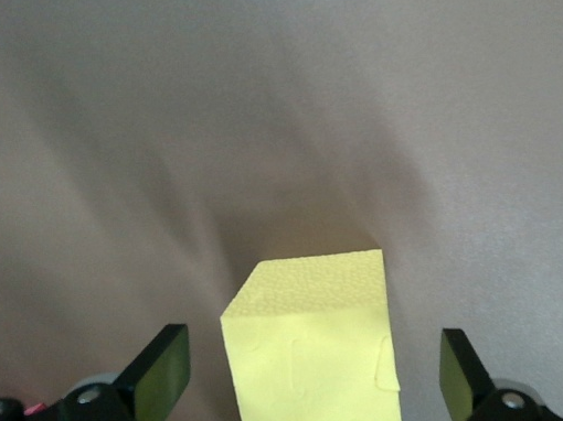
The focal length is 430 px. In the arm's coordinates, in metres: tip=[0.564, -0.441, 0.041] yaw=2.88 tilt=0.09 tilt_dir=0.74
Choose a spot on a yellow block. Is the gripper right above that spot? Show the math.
Yellow block: at (315, 348)
Where the gripper would land: (315, 350)
Offset right in the picture ~ 0.001 m
Offset up in the picture ~ 0.008 m
Picture right, in the arm's axes = (cos(yaw), sin(yaw)) = (cos(2.88), sin(2.88)) = (-0.966, 0.259)
Picture up, in the arm's axes = (-sin(yaw), cos(yaw)) = (-0.259, -0.966)
Move = offset right * picture right + offset up * picture up = 0.001 * (-0.966, 0.259) + 0.008 * (-0.259, -0.966) = (-0.003, -0.007) m
New position = tip + move = (0.564, -0.441) + (-0.003, -0.007) = (0.561, -0.448) m
Length of the move = sqrt((-0.003)**2 + (-0.007)**2) = 0.008 m
Lined up (within 0.02 m)? 0.008 < 0.02, so yes
